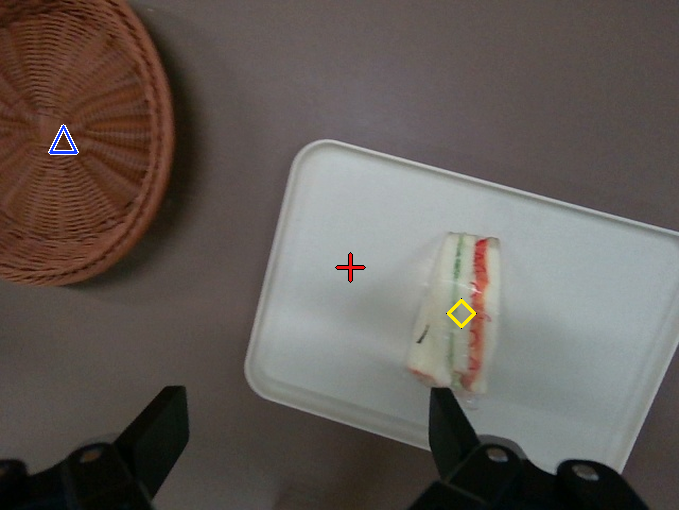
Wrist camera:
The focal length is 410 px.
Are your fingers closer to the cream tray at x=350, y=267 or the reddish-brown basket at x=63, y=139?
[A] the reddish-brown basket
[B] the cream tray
B
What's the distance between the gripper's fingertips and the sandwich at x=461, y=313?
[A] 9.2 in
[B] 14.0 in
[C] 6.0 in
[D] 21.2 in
A
